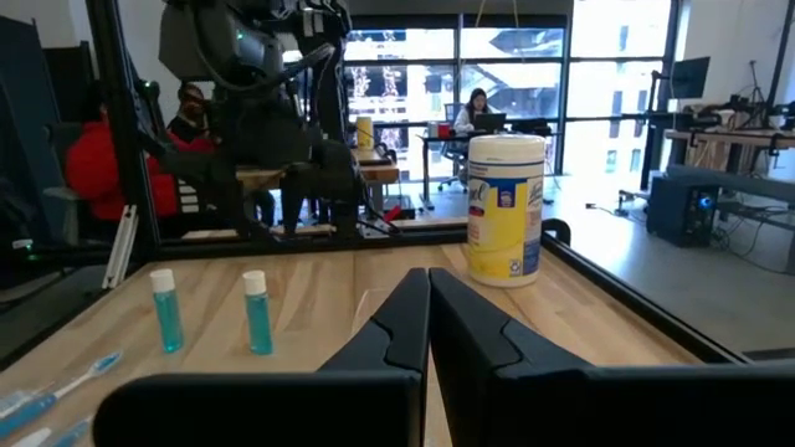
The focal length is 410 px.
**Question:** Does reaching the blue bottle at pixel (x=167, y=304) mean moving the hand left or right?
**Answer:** Left.

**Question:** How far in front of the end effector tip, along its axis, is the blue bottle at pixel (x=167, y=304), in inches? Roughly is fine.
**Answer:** 11 in.

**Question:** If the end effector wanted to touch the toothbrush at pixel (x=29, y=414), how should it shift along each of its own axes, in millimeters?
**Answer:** 335 mm to the left, then 231 mm down, then 176 mm forward.

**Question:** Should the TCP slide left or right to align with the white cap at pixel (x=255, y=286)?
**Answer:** Left.

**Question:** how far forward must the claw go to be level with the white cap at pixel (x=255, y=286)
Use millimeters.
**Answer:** 275 mm.

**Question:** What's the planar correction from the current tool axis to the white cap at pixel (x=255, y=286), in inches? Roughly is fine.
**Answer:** 6 in to the left, then 6 in down.

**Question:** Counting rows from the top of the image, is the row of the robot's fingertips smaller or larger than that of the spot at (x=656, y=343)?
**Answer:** Smaller.

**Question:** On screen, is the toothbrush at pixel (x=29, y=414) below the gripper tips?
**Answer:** Yes.

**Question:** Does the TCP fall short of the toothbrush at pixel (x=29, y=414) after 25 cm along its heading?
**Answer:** No.

